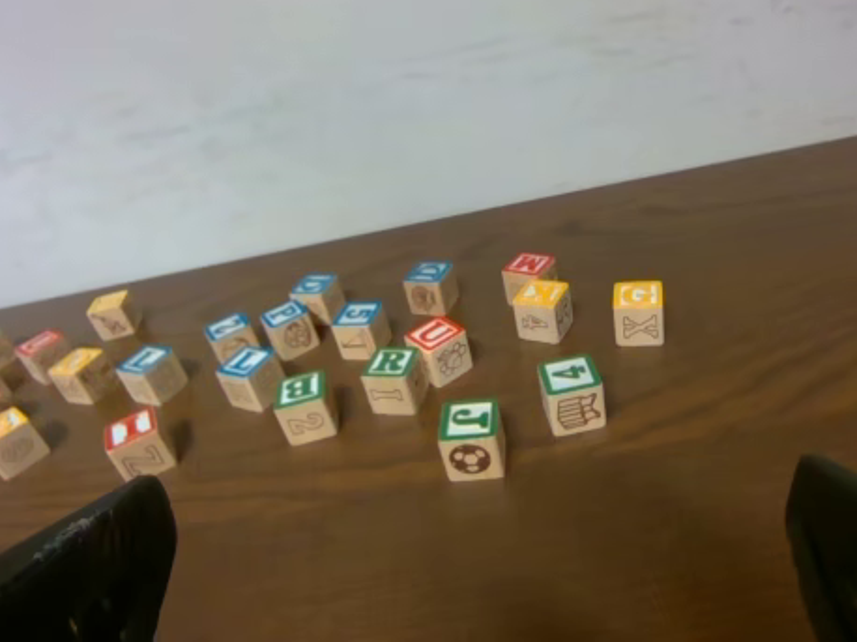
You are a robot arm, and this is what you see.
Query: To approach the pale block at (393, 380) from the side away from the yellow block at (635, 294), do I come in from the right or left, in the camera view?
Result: left
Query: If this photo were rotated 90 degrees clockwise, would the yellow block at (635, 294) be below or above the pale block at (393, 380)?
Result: below
